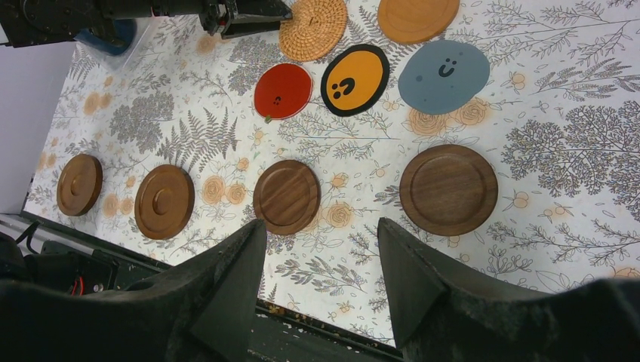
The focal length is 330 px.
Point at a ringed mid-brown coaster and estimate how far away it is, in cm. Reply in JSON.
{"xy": [412, 19], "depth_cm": 36.4}
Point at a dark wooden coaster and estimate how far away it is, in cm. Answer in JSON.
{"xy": [165, 197], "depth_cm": 46.9}
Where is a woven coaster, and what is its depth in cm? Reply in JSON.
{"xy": [312, 33], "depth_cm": 42.1}
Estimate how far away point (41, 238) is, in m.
0.586
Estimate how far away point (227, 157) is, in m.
0.444
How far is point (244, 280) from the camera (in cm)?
11.0
